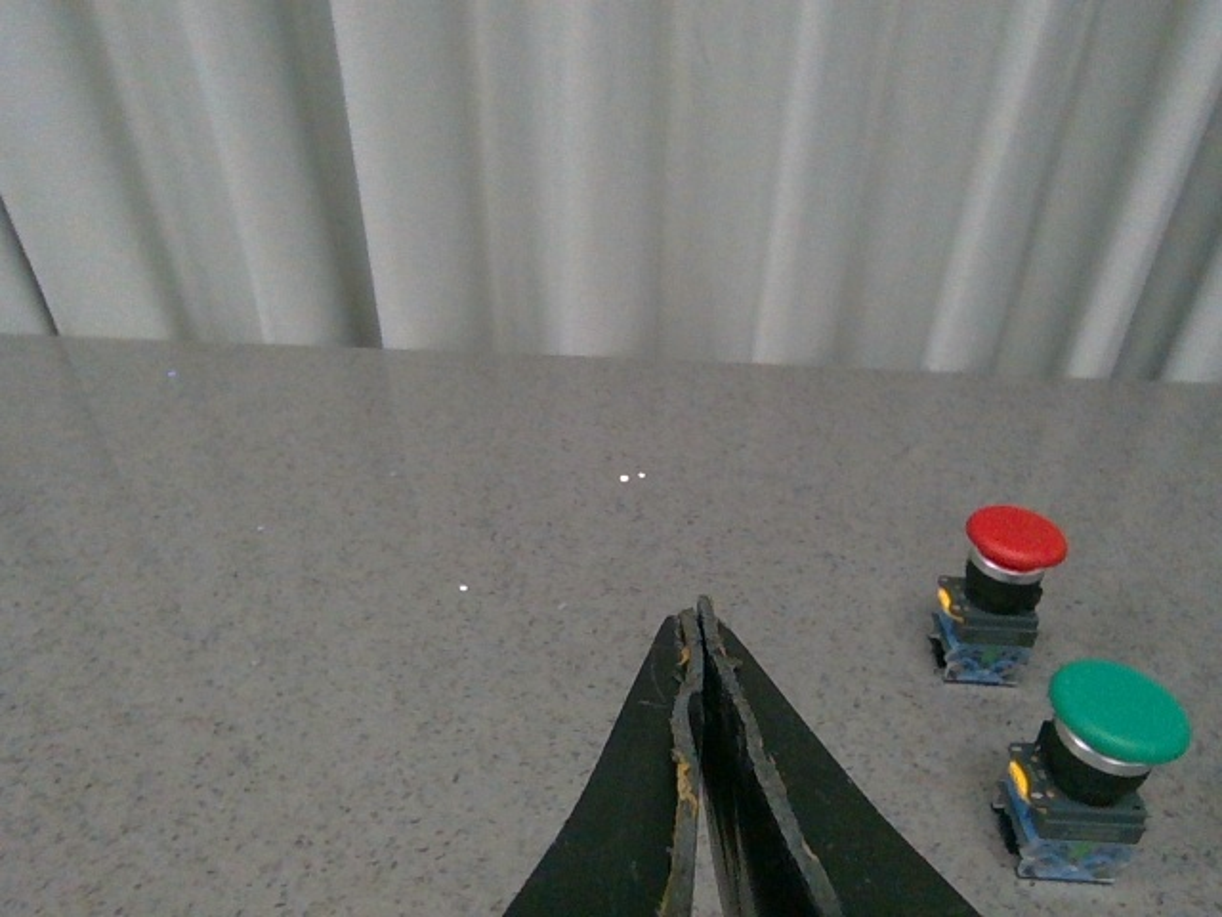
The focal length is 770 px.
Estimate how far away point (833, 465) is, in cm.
50.0
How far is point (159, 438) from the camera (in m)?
0.53
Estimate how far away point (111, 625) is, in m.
0.37
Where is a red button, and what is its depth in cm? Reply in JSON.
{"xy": [1012, 535], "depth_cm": 30.6}
